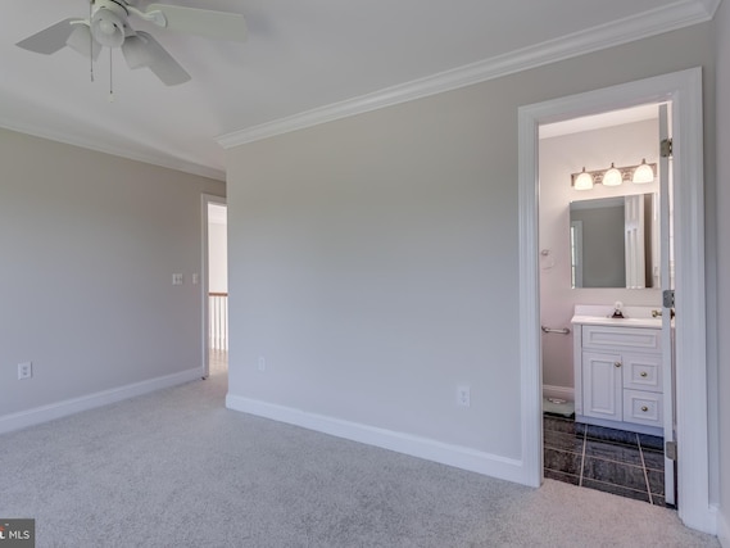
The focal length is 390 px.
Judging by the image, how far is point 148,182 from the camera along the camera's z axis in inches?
151

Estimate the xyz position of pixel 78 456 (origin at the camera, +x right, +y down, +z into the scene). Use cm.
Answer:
(-184, 117, 247)

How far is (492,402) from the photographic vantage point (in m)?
2.27

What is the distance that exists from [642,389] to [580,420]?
0.49m

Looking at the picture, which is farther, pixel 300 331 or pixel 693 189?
pixel 300 331

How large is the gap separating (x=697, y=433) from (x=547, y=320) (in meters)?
1.88

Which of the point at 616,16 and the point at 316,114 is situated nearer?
the point at 616,16

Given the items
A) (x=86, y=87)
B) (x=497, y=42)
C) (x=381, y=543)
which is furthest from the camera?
(x=86, y=87)

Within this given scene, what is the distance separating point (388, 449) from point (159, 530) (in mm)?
1364

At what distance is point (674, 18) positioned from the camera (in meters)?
1.79

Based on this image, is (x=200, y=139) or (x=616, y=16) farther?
(x=200, y=139)

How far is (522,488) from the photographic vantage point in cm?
212

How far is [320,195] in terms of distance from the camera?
2890mm

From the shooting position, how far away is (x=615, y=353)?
2.95m

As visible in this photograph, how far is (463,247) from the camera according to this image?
2334mm

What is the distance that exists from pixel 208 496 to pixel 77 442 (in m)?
1.34

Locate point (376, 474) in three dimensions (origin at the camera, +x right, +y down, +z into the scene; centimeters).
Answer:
(7, 117, 227)

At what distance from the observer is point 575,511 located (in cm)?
193

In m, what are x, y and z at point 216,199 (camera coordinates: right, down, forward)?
(-1.76, -0.88, 4.57)

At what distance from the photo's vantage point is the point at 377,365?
2.66m

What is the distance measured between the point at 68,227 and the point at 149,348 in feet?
4.38

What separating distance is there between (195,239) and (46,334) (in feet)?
5.35

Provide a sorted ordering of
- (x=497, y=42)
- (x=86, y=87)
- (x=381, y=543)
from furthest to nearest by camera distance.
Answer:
(x=86, y=87)
(x=497, y=42)
(x=381, y=543)
